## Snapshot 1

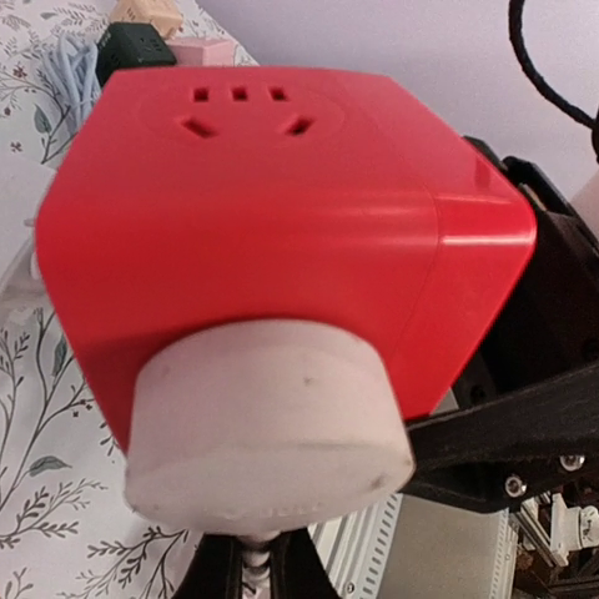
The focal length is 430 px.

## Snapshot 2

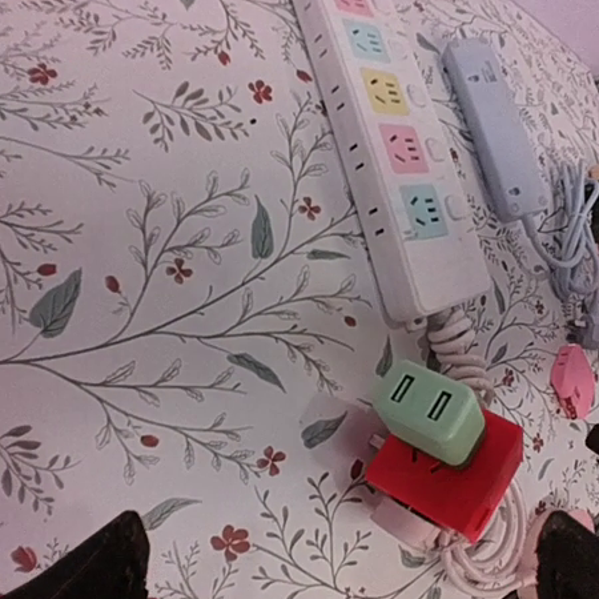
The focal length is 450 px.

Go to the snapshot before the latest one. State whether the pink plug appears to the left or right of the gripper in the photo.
left
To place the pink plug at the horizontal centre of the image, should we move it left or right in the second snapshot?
left
